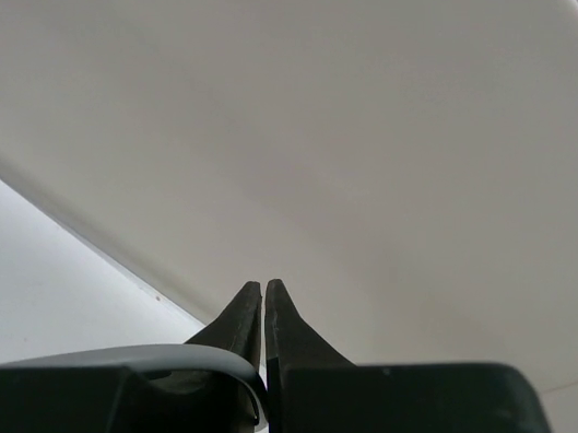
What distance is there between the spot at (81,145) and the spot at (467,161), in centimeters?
41.6 cm
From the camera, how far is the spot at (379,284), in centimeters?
52.0 cm
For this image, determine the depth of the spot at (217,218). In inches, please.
20.1 in
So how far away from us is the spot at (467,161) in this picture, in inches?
16.2 in
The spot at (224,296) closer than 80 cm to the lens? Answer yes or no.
yes
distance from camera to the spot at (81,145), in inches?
19.4 in
